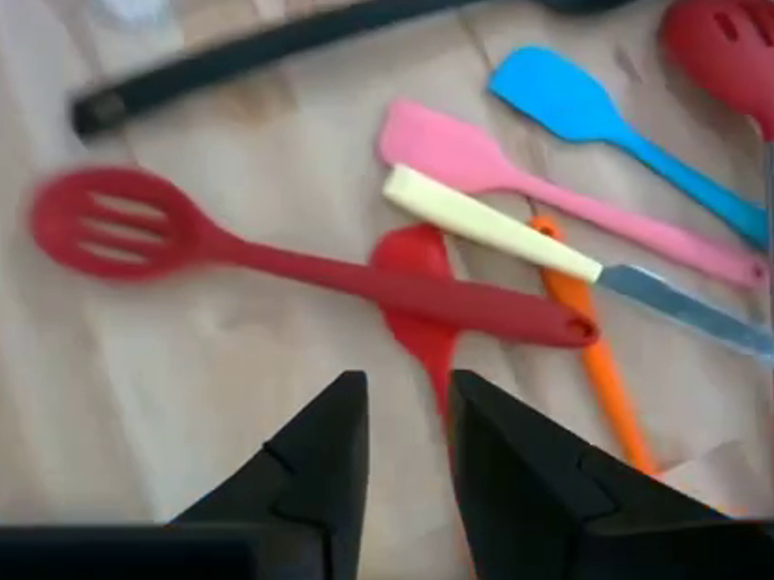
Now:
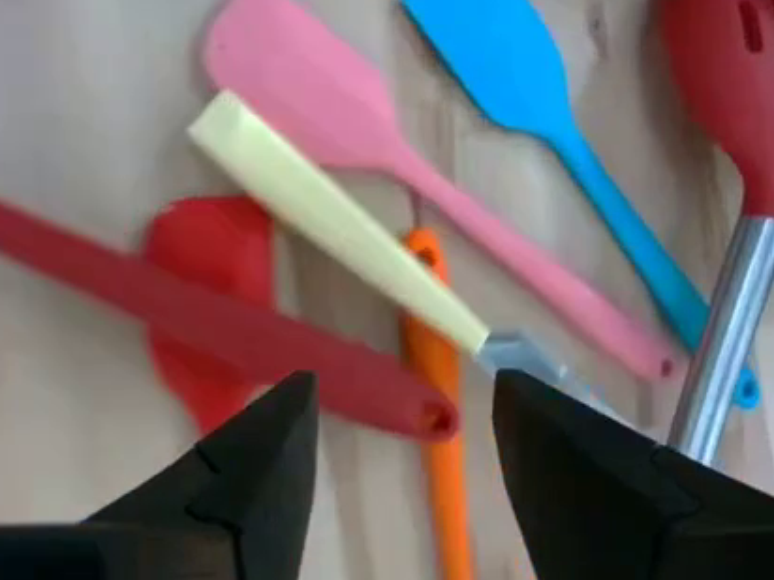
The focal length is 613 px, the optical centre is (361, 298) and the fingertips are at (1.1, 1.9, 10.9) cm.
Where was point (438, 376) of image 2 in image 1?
[574, 302]
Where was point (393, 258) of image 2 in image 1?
[524, 236]
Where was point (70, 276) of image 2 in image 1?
[337, 282]
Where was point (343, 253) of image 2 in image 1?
[490, 241]
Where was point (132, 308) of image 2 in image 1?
[373, 294]
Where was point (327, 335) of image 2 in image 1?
[491, 288]
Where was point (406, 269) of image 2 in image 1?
[534, 241]
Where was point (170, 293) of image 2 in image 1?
[393, 280]
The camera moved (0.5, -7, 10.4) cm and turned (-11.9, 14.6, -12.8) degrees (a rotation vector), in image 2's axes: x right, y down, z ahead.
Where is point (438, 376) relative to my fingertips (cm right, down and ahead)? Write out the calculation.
Match in image 1: (574, 302)
Lens distortion: small
Without the rotation = (574, 302) rotated by (11.9, -14.6, 12.8) degrees = (420, 205)
Shift in y = 205 - 376 = -171 px
Pixels from centre = 205 - 298 = -93 px
Depth = (focal length × move down - pixels from centre × move ahead) / shift = (613 × (-7) - (-93) × 10.4) / (-171) = (-4291 - (-967.2)) / (-171) = -3323.8 / (-171) = 19.4 cm
Right of the camera = (x - centre x) × depth / focal length = (438 - 361) × 19.4 / 613 = 2.4 cm
Down from the camera = (y - centre y) × depth / focal length = (376 - 298) × 19.4 / 613 = 2.5 cm
From the fingertips = (right, down, depth) - fingertips = (2.4, 2.5, 19.4) - (1.1, 1.9, 10.9) = (1.3, 0.6, 8.5) cm
Is that point where the fingertips would close? no
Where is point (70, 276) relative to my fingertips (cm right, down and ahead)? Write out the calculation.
Match in image 1: (337, 282)
Lens distortion: small
Without the rotation = (337, 282) rotated by (11.9, -14.6, 12.8) degrees = (193, 125)
Shift in y = 125 - 276 = -151 px
Pixels from centre = 125 - 298 = -173 px
Depth = (focal length × move down - pixels from centre × move ahead) / shift = (613 × (-7) - (-173) × 10.4) / (-151) = (-4291 - (-1799.2)) / (-151) = -2491.8 / (-151) = 16.5 cm
Right of the camera = (x - centre x) × depth / focal length = (70 - 361) × 16.5 / 613 = -7.8 cm
Down from the camera = (y - centre y) × depth / focal length = (276 - 298) × 16.5 / 613 = -0.6 cm
From the fingertips = (right, down, depth) - fingertips = (-7.8, -0.6, 16.5) - (1.1, 1.9, 10.9) = (-8.9, -2.5, 5.6) cm
Is that point where the fingertips would close? no
